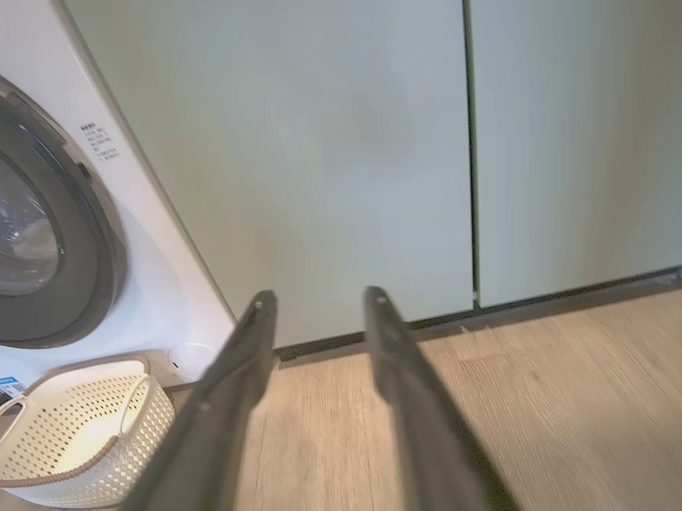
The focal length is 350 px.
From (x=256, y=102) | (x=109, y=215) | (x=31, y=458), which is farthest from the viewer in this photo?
(x=31, y=458)

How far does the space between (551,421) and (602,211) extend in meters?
0.31

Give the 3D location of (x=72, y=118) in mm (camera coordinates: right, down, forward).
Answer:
(-318, -162, 384)

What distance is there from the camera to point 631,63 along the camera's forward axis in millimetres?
404

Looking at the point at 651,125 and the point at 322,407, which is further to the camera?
the point at 322,407

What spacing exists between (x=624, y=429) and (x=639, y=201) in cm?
32.0

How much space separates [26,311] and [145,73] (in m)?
0.45

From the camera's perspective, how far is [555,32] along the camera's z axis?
381 millimetres

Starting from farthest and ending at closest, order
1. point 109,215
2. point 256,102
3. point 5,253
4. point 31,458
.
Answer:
point 31,458 → point 5,253 → point 109,215 → point 256,102

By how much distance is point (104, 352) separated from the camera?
0.62 meters

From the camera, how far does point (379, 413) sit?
56.9cm

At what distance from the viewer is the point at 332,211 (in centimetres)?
48.1

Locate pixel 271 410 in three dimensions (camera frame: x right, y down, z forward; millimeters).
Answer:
(-127, 280, 619)

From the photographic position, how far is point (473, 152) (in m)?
0.45

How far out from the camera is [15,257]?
52.0 centimetres

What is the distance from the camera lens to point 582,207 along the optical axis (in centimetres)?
50.7

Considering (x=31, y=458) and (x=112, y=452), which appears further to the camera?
(x=31, y=458)

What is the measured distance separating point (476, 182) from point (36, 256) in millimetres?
671

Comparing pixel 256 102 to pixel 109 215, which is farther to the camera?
pixel 109 215

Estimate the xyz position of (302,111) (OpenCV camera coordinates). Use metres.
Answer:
(-0.045, -0.170, 0.404)

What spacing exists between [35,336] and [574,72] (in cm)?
86.9

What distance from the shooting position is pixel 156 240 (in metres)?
0.48

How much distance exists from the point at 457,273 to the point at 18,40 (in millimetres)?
630
